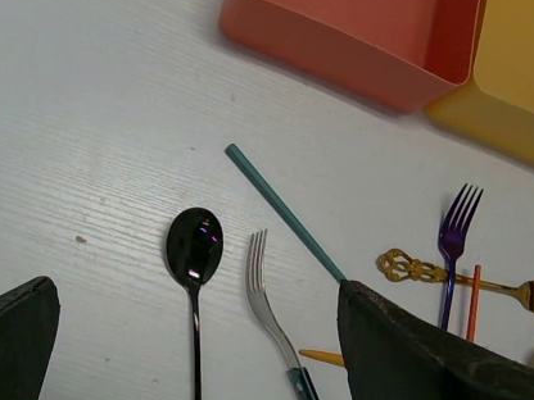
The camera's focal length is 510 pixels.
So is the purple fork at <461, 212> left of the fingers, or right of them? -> right
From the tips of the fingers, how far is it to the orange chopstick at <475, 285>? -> roughly 33.8 centimeters
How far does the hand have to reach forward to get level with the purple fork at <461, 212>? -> roughly 19.5 centimeters
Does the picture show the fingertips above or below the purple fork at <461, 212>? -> below
